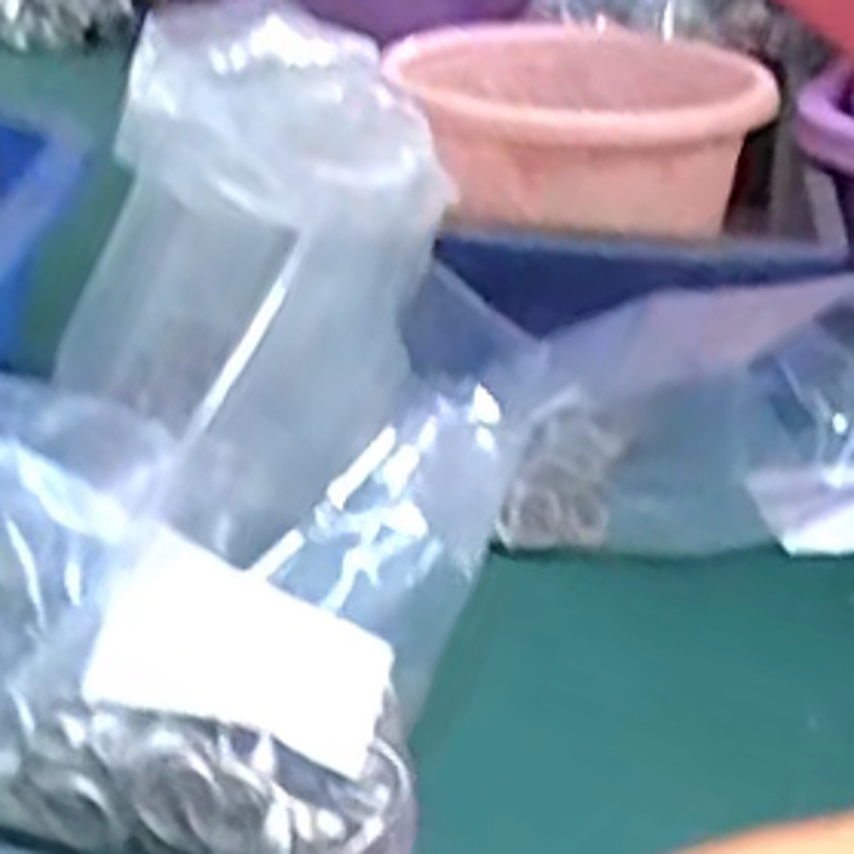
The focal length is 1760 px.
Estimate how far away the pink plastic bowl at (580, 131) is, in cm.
66.7
